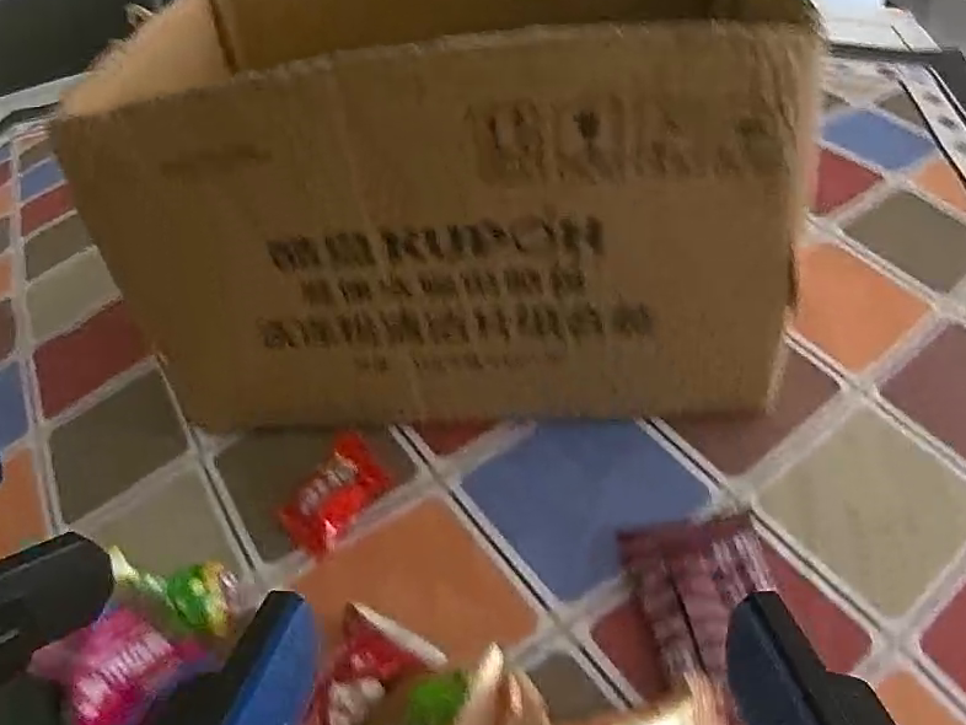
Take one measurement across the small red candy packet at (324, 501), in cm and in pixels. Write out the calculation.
Real size: about 4.2 cm
Endpoints: (290, 537), (371, 454)
Size in the image = sqrt((371 - 290)^2 + (537 - 454)^2) = 116 px
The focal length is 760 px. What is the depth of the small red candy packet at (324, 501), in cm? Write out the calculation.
Distance = focal length * real size / size in the image = 760 * 4.2 / 116 = 27.5 cm
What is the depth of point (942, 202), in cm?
35.9
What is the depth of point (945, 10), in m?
2.546
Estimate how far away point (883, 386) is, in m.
0.278
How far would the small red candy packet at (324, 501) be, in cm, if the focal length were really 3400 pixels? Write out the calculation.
Distance = focal length * real size / size in the image = 3400 * 4.2 / 116 = 123.1 cm
